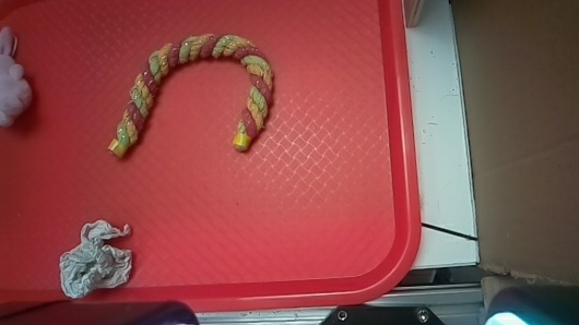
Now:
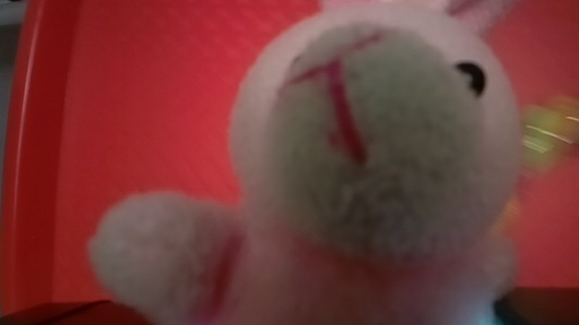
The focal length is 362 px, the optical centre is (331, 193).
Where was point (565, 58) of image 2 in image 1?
[191, 21]
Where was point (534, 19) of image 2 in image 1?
[174, 5]
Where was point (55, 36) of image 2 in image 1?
out of view
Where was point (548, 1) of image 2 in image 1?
out of view
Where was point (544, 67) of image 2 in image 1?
[181, 27]
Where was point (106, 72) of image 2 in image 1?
out of view
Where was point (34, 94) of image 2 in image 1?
out of view
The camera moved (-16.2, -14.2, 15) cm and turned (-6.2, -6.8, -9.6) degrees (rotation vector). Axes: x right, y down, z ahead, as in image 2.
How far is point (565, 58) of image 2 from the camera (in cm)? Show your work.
In image 1: (191, 21)
Lens distortion: too large to triangulate
Estimated depth ≈ 15.3 cm
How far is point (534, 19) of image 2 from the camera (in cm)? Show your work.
In image 1: (174, 5)
Lens distortion: too large to triangulate
Estimated depth ≈ 15.4 cm
